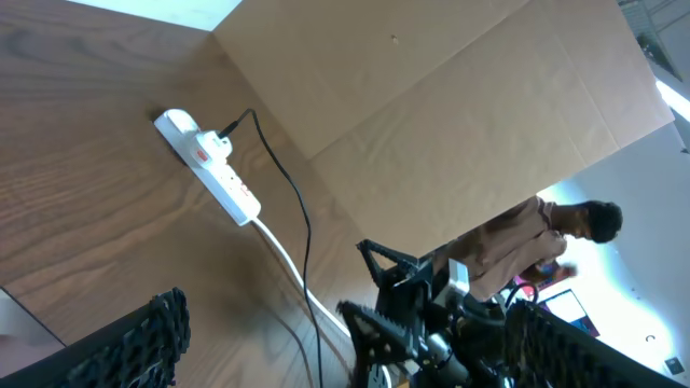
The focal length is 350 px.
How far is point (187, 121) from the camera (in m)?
0.539
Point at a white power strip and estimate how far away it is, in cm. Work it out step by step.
Location: (176, 124)
Endpoints: (165, 111), (252, 220)
Span in the image = sqrt((252 - 165)^2 + (220 - 111)^2) = 139 px
Real span: about 20.7 cm
Distance = focal length * real span / span in the image = 350 * 20.7 / 139 = 52.1 cm
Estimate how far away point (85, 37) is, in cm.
49.9
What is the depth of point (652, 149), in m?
3.107
